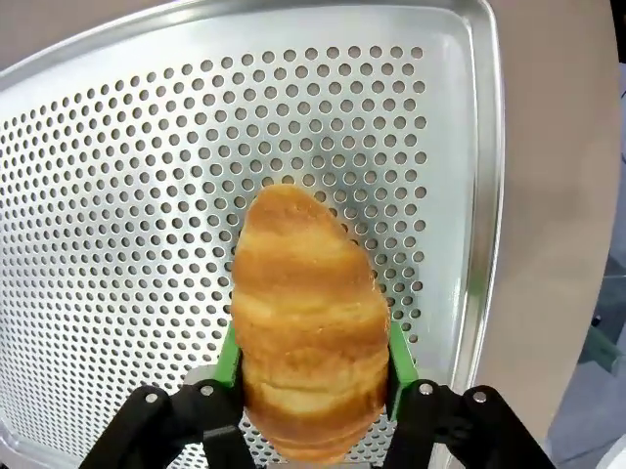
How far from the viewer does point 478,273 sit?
143 millimetres

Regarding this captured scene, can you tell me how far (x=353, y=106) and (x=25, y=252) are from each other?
0.611 ft

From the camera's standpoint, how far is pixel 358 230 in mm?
144

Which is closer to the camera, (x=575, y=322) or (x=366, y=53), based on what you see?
(x=366, y=53)

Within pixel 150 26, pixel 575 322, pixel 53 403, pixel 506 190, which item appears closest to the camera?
pixel 150 26

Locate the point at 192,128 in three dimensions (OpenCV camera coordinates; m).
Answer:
(-0.048, -0.045, 0.130)

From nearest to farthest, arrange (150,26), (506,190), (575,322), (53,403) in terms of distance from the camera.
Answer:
(150,26) → (506,190) → (575,322) → (53,403)

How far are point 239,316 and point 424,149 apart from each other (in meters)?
0.093

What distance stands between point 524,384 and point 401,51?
0.189m

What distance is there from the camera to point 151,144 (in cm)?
13.2

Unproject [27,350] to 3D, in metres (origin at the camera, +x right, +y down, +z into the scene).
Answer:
(-0.194, 0.074, 0.175)

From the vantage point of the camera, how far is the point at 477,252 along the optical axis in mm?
140

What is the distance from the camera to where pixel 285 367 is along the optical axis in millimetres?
105

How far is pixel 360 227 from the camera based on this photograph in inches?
5.65

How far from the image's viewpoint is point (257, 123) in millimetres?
129

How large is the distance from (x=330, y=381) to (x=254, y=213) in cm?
6.0

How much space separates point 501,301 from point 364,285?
8.3 centimetres

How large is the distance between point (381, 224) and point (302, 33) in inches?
3.23

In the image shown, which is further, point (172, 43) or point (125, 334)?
point (125, 334)

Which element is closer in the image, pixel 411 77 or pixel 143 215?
pixel 411 77

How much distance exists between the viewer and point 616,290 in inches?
25.62

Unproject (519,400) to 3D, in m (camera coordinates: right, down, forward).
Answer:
(0.126, 0.097, 0.176)

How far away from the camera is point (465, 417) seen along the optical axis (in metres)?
0.088
